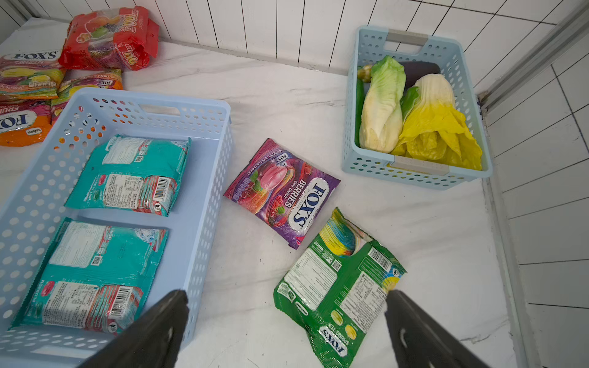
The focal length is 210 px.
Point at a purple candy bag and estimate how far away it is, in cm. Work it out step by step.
Position in the image: (283, 189)
Edges: (244, 168), (316, 214)
Apparent span = sqrt((316 - 244)**2 + (214 - 168)**2) = 85 px
Actual span ~ 14.5 cm
Depth = focal length * actual span / apparent span = 210 * 14.5 / 85 = 35.8 cm
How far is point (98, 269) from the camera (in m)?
0.288
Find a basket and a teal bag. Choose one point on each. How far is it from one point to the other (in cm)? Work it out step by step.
Basket: at (367, 162), depth ~ 33.9 cm
Teal bag: at (133, 169), depth ~ 33.5 cm
Difference in the image plane ~ 38.1 cm
Depth difference = 33.9 - 33.5 = 0.4 cm
Straight-line distance = sqrt(difference in the image plane**2 + depth difference**2) = sqrt(38.1**2 + 0.4**2) = 38.1 cm
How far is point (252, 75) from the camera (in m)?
0.473
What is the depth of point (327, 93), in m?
0.459
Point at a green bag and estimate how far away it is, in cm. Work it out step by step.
Position in the image: (332, 290)
Edges: (307, 333), (377, 241)
Apparent span = sqrt((377 - 307)**2 + (333 - 241)**2) = 116 px
Actual span ~ 16.3 cm
Depth = focal length * actual span / apparent span = 210 * 16.3 / 116 = 29.5 cm
